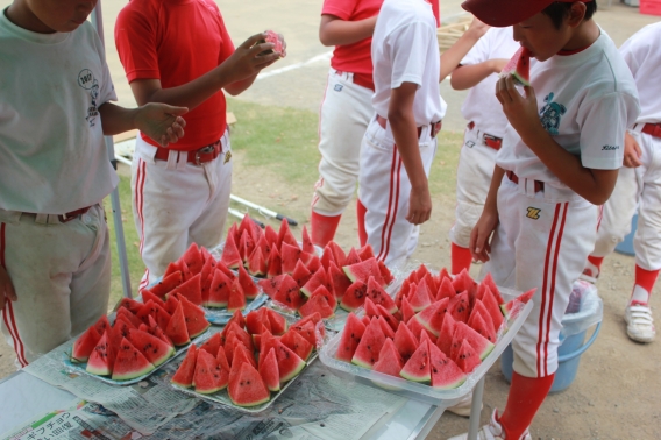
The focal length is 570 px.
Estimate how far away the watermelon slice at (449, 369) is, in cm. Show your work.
Edge pixels: (434, 344), (434, 387)
Real size ~ 13.7 cm
Apparent size = 387 - 344 = 43 px
Depth = focal length * real size / apparent size = 570 * 13.7 / 43 = 181.6 cm
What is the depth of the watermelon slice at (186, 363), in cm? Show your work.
Edge pixels: (192, 344), (182, 386)
Real size ~ 13.6 cm
Apparent size = sqrt((192 - 182)**2 + (386 - 344)**2) = 43 px
Depth = focal length * real size / apparent size = 570 * 13.6 / 43 = 180.3 cm
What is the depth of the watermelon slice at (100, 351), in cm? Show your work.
Edge pixels: (106, 330), (102, 375)
Real size ~ 14.7 cm
Apparent size = sqrt((106 - 102)**2 + (375 - 330)**2) = 45 px
Depth = focal length * real size / apparent size = 570 * 14.7 / 45 = 186.2 cm
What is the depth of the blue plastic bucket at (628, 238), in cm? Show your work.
Edge pixels: (634, 214), (630, 256)
Real size ~ 35.3 cm
Apparent size = sqrt((634 - 630)**2 + (256 - 214)**2) = 42 px
Depth = focal length * real size / apparent size = 570 * 35.3 / 42 = 479.1 cm
